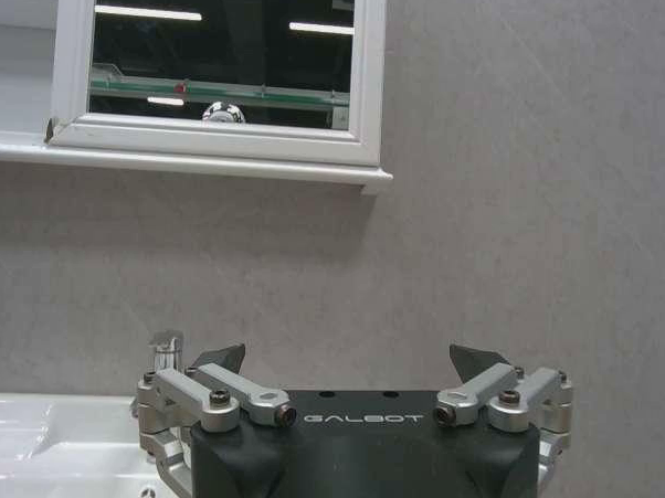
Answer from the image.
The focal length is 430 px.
further back: point x=331, y=114 or point x=641, y=10:
point x=641, y=10
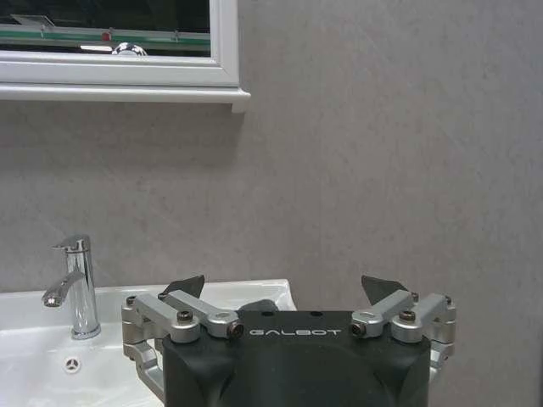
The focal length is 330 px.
further back: point x=15, y=224 or point x=464, y=197:
point x=464, y=197
